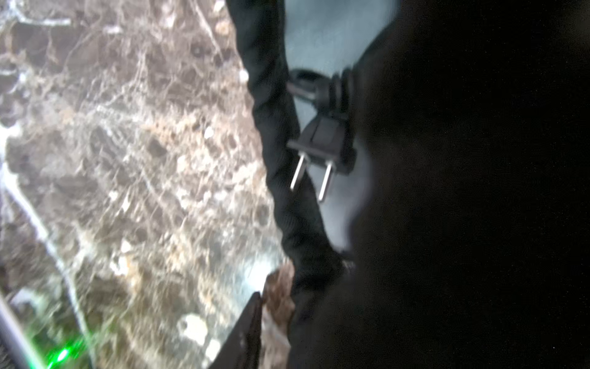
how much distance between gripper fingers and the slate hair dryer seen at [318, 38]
0.124 m
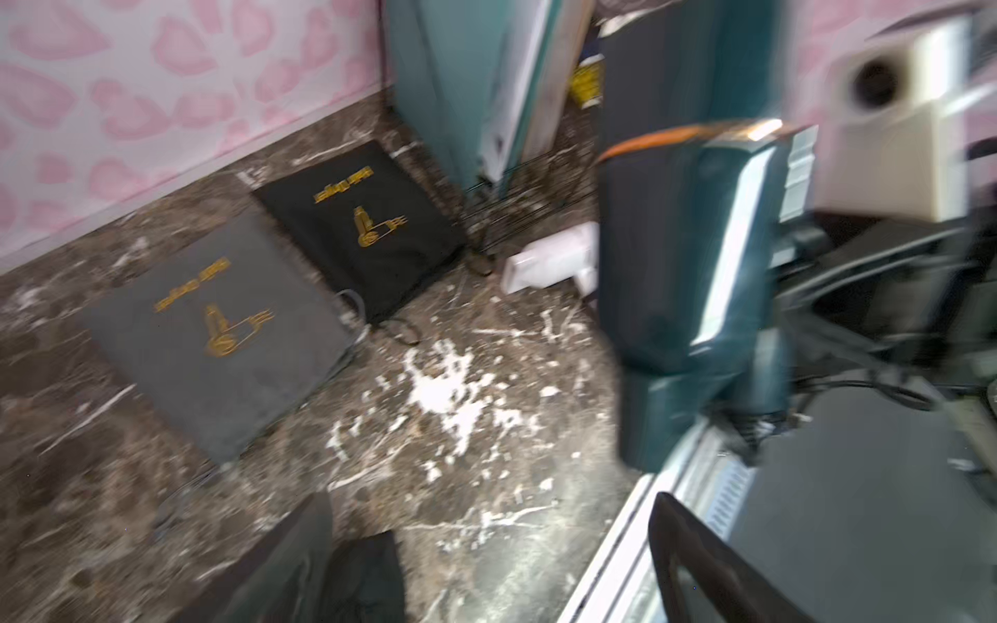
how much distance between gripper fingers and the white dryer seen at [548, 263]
0.414 m
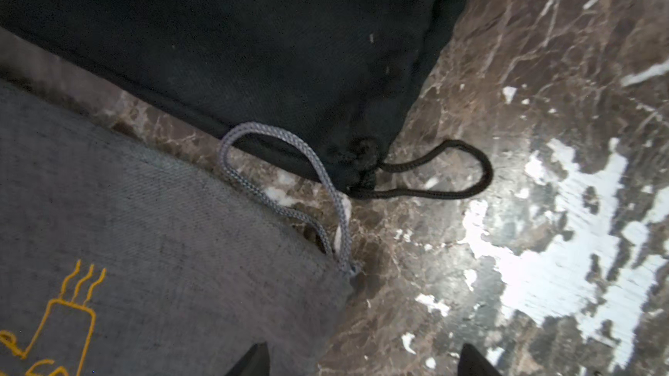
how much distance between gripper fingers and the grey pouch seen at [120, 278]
0.112 m
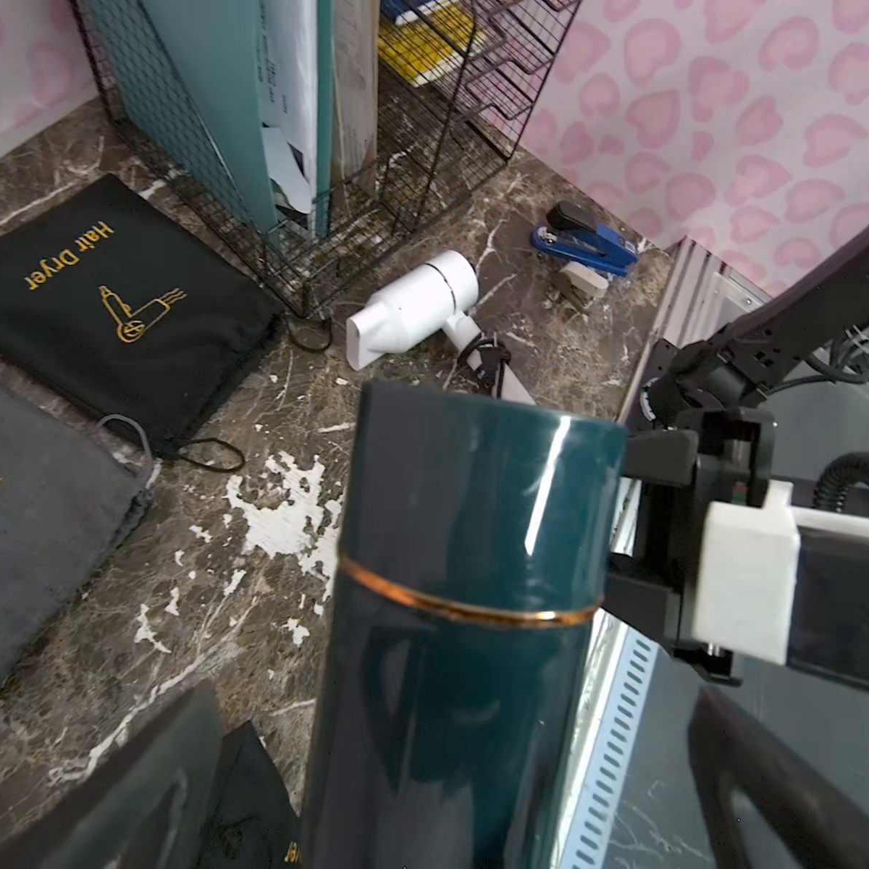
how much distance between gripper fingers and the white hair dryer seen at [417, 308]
0.441 m
